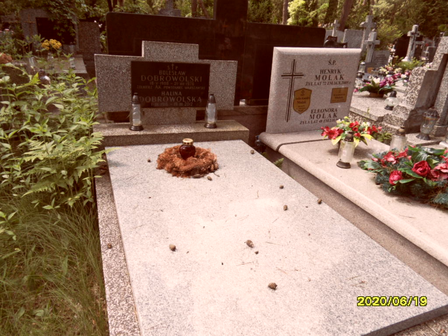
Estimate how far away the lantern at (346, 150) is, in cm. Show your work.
Edge pixels: (350, 131), (343, 168)
Real span ≈ 24.1 cm
Span in pixels = √((350 - 343)² + (168 - 131)²) = 38 px
Focal length ≈ 310 px
Depth = focal length × real span / span in pixels = 310 × 24.1 / 38 = 196.6 cm
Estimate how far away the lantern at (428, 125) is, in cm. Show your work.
Edge pixels: (434, 108), (420, 139)
Real span ≈ 31.3 cm
Span in pixels = √((434 - 420)² + (139 - 108)²) = 34 px
Depth = focal length × real span / span in pixels = 310 × 31.3 / 34 = 285.4 cm
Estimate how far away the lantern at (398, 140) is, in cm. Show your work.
Edge pixels: (401, 126), (397, 151)
Real span ≈ 18.9 cm
Span in pixels = √((401 - 397)² + (151 - 126)²) = 25 px
Depth = focal length × real span / span in pixels = 310 × 18.9 / 25 = 234.4 cm
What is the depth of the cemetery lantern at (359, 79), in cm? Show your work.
Edge pixels: (361, 72), (357, 88)
Real span ≈ 27.8 cm
Span in pixels = √((361 - 357)² + (88 - 72)²) = 16 px
Depth = focal length × real span / span in pixels = 310 × 27.8 / 16 = 538.6 cm
